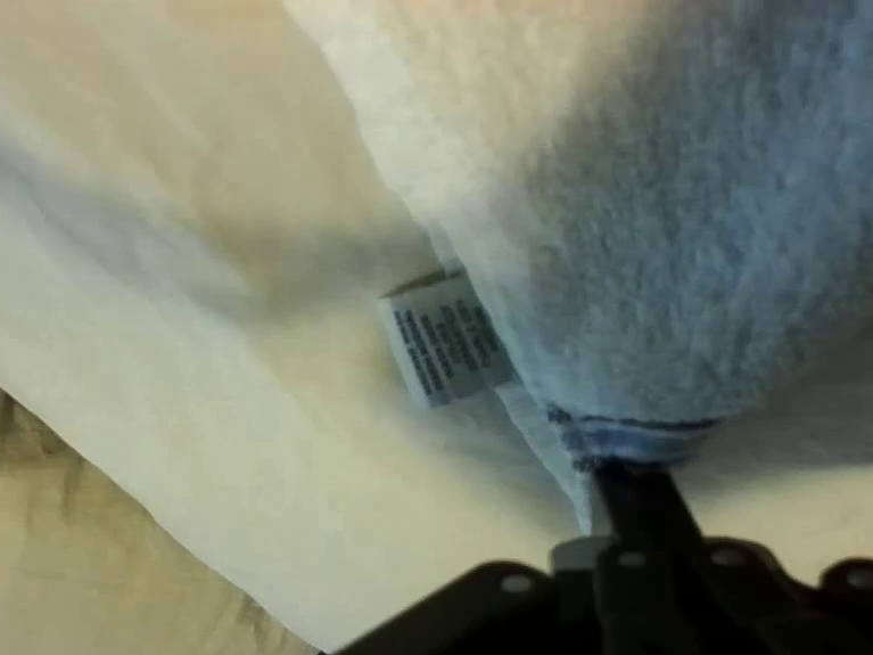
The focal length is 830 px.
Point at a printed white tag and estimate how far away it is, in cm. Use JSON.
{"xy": [446, 338], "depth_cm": 16.7}
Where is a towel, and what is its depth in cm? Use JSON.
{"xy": [721, 262], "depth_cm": 13.3}
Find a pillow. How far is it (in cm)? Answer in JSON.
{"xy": [232, 377], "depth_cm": 21.1}
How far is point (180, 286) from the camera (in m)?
0.189
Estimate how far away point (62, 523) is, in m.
0.336
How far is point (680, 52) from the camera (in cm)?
11.6
